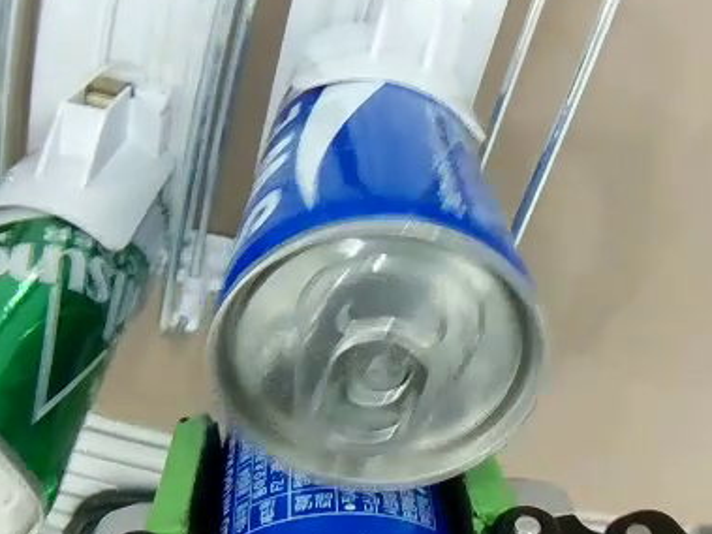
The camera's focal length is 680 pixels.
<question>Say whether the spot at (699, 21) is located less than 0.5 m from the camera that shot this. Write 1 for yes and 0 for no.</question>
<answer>1</answer>
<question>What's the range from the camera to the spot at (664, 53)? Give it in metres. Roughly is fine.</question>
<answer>approximately 0.21 m</answer>
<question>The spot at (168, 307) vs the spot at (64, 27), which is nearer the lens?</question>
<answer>the spot at (64, 27)</answer>
